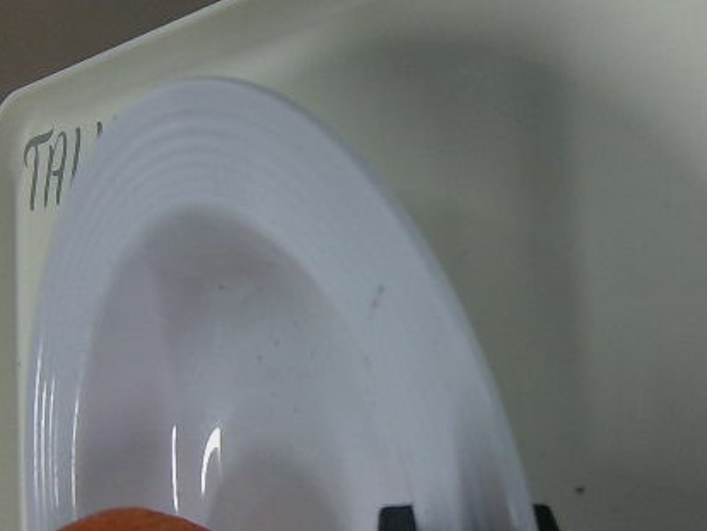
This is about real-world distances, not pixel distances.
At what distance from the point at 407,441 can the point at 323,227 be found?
42mm

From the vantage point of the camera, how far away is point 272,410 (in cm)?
21.4

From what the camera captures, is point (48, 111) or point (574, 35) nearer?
point (574, 35)

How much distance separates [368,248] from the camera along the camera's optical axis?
0.459 ft

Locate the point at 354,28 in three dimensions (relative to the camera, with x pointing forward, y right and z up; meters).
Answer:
(0.212, 0.000, 0.063)

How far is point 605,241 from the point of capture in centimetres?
16.1

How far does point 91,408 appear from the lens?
0.253 meters

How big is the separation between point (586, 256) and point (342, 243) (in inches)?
2.12

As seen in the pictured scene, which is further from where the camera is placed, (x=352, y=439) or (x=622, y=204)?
(x=352, y=439)

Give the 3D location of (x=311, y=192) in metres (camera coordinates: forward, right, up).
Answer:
(0.151, -0.008, 0.014)

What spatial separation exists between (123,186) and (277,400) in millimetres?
68

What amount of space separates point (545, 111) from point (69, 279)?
0.149m

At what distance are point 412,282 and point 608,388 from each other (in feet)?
0.180

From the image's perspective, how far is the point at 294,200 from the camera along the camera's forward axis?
15.4 centimetres

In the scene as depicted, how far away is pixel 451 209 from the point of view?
7.44 inches

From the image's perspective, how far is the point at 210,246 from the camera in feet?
0.646

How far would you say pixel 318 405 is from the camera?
0.649ft

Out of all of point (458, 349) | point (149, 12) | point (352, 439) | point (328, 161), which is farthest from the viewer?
point (149, 12)

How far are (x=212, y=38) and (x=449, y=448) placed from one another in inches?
6.63

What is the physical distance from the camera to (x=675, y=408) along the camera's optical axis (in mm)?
150

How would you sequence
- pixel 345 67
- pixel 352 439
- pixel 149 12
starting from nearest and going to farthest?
pixel 352 439, pixel 345 67, pixel 149 12

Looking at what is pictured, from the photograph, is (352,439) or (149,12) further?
(149,12)

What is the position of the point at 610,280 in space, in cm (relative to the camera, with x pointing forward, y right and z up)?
(16.0, 5.3, -0.3)
